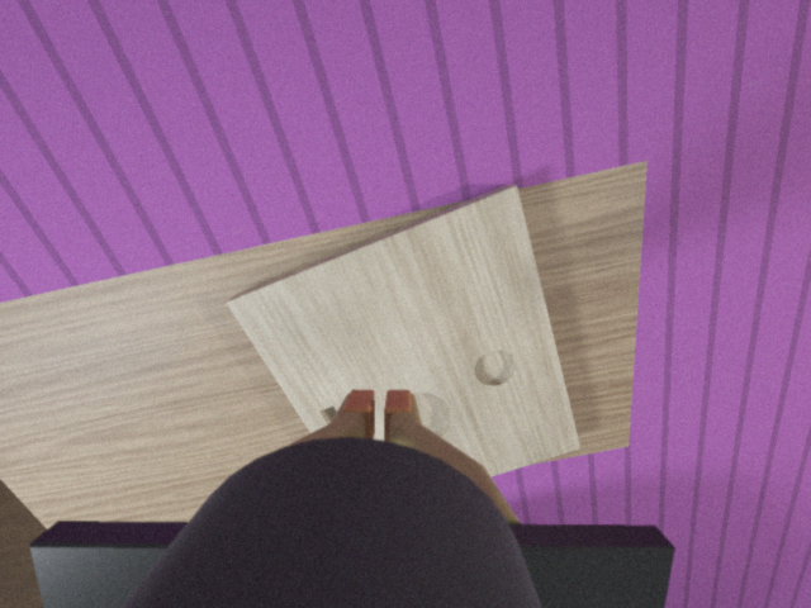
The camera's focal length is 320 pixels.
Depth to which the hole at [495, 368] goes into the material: 0.2 in
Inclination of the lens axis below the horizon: 68 deg
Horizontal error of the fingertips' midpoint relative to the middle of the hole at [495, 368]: 2.9 in
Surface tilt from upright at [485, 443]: 90 deg
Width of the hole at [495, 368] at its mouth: 1.0 in
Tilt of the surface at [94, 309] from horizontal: 0 deg
